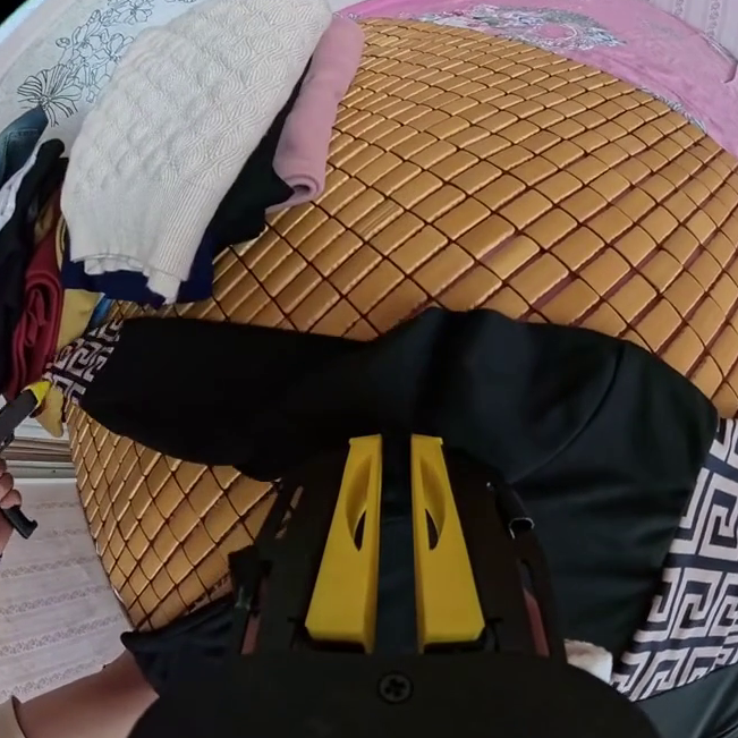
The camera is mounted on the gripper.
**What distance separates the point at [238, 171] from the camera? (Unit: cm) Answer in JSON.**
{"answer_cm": 21.6}

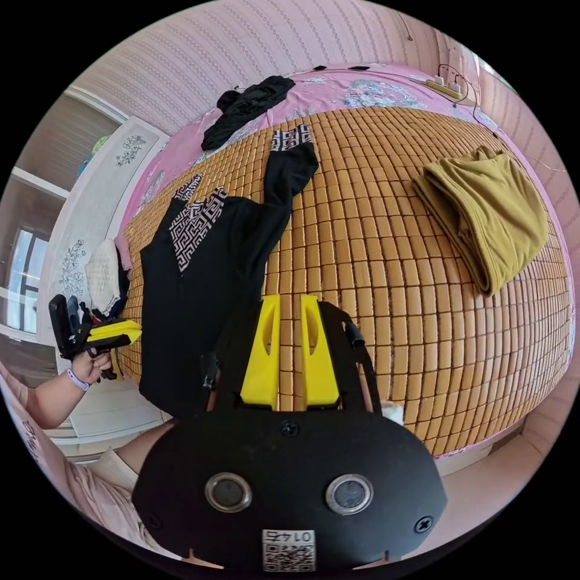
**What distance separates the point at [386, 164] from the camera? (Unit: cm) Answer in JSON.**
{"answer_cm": 24.1}

